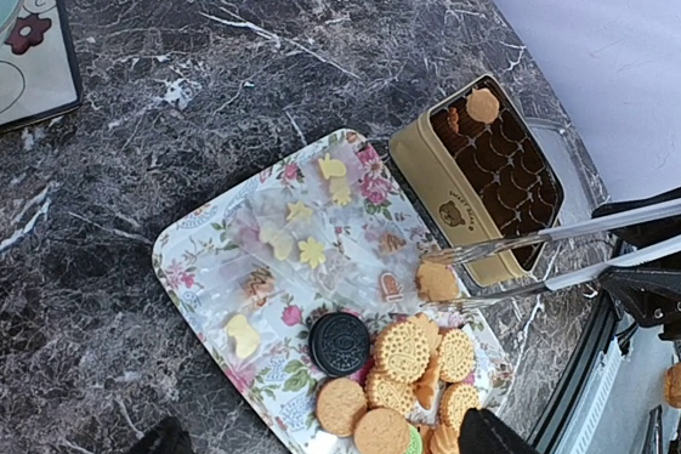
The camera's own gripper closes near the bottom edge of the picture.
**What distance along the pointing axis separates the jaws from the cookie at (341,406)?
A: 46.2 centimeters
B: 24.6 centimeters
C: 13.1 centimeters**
C

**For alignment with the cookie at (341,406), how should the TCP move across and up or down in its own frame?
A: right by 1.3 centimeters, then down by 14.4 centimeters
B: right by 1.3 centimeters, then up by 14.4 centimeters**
A

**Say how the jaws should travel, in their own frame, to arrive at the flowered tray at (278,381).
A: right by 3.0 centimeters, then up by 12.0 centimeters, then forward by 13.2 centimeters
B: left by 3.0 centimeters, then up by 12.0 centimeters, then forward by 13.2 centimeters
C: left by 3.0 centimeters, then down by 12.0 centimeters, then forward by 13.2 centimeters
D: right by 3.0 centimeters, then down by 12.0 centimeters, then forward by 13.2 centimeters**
C

